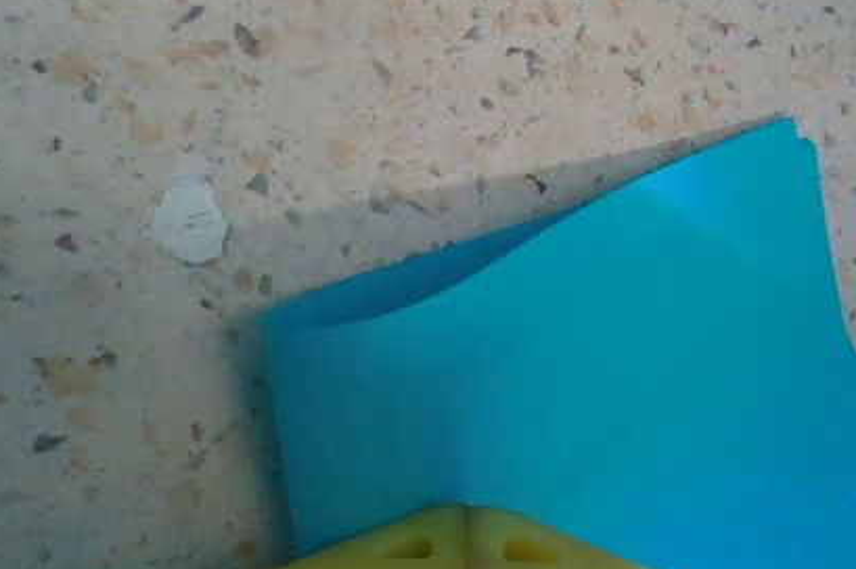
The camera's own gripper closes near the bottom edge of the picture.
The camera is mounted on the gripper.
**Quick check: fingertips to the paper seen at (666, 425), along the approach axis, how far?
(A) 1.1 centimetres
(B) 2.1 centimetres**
B

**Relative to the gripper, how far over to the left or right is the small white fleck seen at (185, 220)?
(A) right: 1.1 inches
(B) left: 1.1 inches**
B

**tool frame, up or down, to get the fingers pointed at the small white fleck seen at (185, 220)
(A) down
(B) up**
B

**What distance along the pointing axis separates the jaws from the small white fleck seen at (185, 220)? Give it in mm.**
6 millimetres

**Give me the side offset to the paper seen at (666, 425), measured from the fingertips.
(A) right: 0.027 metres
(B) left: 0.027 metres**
A

